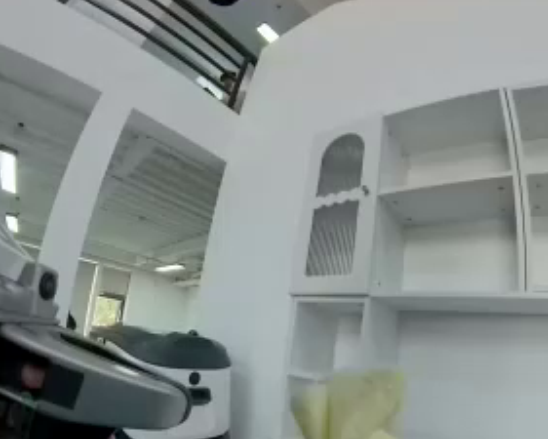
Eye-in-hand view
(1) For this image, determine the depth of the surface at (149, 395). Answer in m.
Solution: 0.124
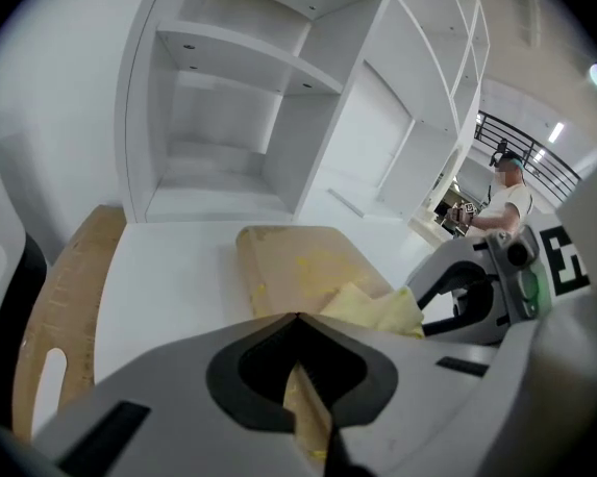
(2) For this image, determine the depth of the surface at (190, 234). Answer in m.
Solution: 0.193
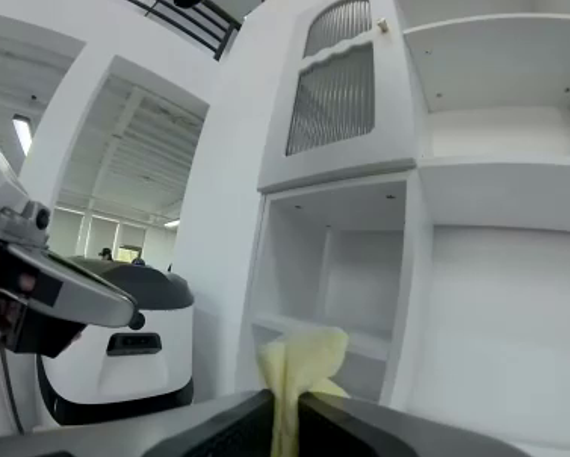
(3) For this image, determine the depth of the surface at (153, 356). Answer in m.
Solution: 0.583
